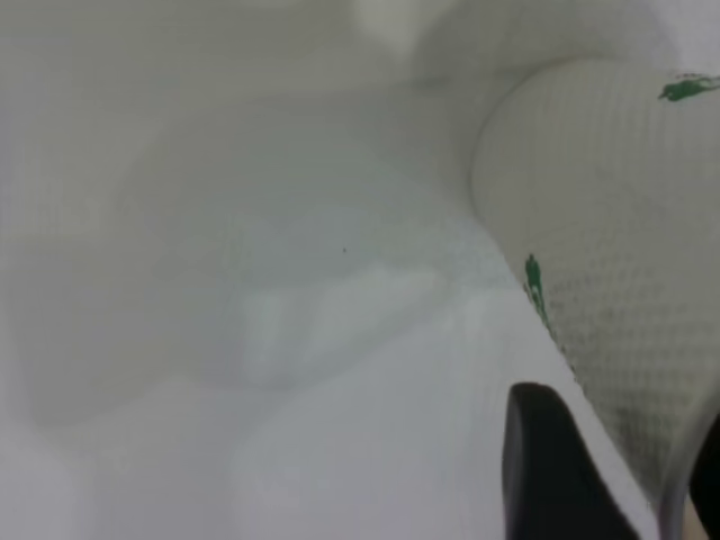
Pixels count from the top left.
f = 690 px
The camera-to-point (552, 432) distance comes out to 4.2 inches.
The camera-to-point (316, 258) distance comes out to 8.2 inches.
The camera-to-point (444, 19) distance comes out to 7.2 inches.
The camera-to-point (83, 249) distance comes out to 7.5 inches.
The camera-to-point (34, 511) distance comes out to 8.9 inches.
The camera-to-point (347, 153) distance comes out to 7.7 inches.
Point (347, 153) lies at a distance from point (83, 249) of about 3.0 inches.
